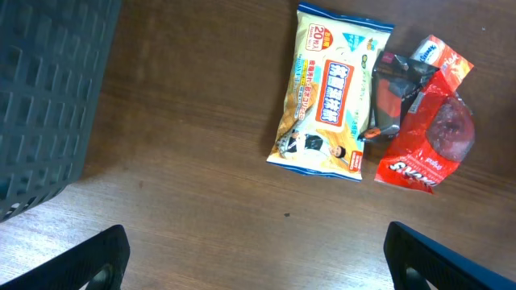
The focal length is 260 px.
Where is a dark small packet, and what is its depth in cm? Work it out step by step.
Location: (401, 75)
Edges: (384, 141), (408, 59)
Size in pixels = sqrt((408 - 384)^2 + (141 - 59)^2) = 85 px
True size: about 11.9 cm
Distance from the camera = focal length * true size / size in pixels = 260 * 11.9 / 85 = 36.4 cm
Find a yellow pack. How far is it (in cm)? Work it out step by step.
Location: (341, 40)
Edges: (312, 174), (345, 16)
Size in pixels = sqrt((345 - 312)^2 + (174 - 16)^2) = 161 px
True size: about 22.2 cm
Distance from the camera = focal length * true size / size in pixels = 260 * 22.2 / 161 = 35.9 cm
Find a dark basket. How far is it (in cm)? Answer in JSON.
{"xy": [56, 31], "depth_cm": 25.0}
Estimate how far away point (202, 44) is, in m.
0.378
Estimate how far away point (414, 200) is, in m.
0.389
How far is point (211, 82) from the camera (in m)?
0.379
